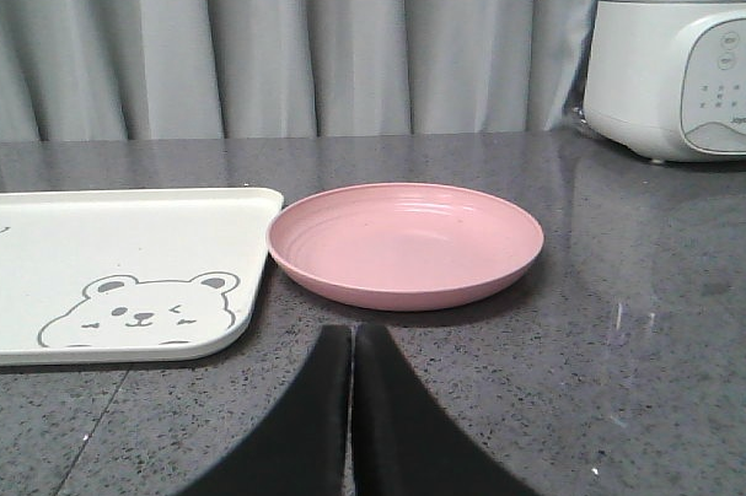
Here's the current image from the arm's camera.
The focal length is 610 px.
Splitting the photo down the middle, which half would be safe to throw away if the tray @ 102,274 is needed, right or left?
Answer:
right
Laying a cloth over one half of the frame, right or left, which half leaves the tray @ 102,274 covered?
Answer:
left
